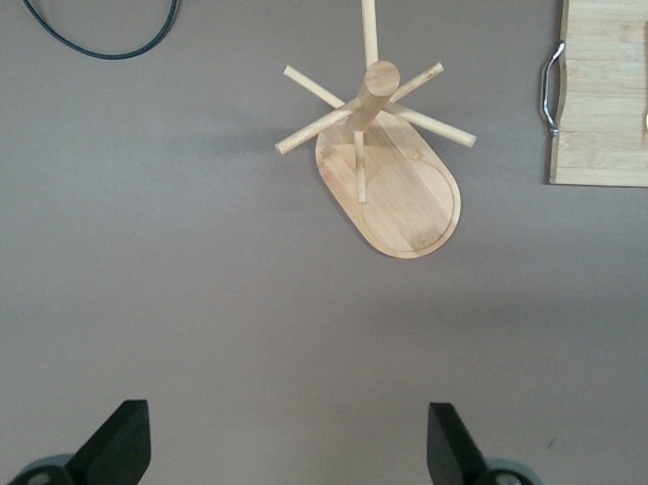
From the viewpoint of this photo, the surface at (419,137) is 60.8 cm away.
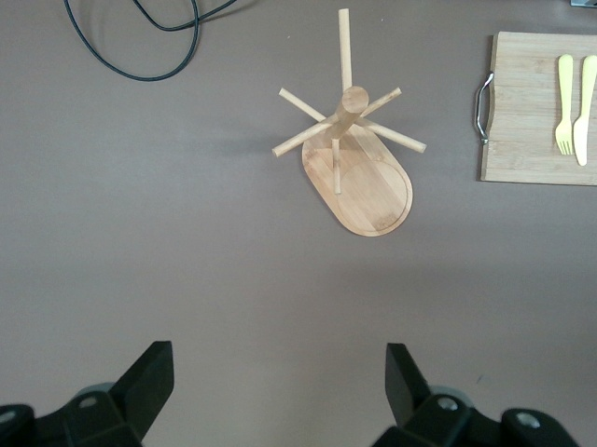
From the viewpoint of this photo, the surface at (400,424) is 11.3 cm away.
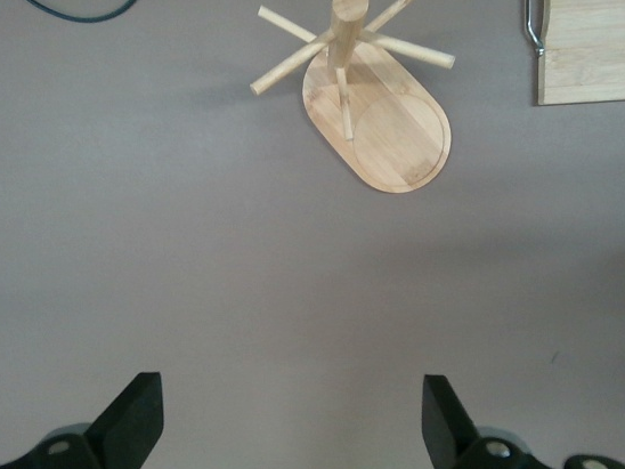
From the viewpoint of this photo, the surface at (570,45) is 54.6 cm away.
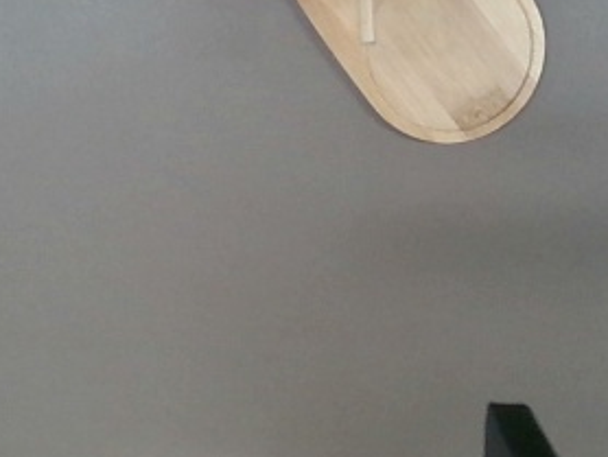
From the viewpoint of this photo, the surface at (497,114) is 61.4 cm away.
